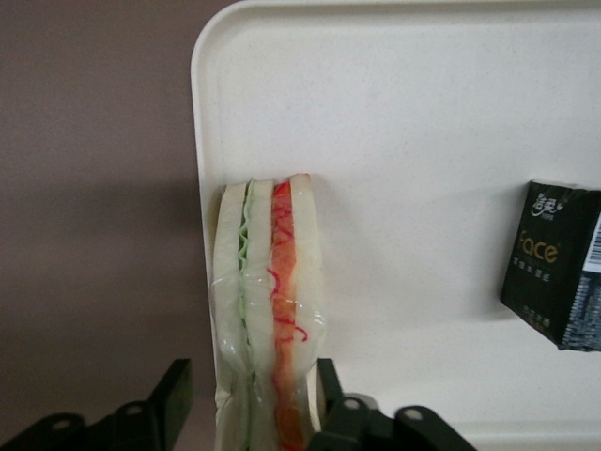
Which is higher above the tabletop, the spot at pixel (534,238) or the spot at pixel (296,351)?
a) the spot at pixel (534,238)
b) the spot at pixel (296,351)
b

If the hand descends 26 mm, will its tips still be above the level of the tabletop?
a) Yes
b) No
a

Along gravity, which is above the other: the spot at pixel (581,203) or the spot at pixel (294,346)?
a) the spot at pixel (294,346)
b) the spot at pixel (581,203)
a

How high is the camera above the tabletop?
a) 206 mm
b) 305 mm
a

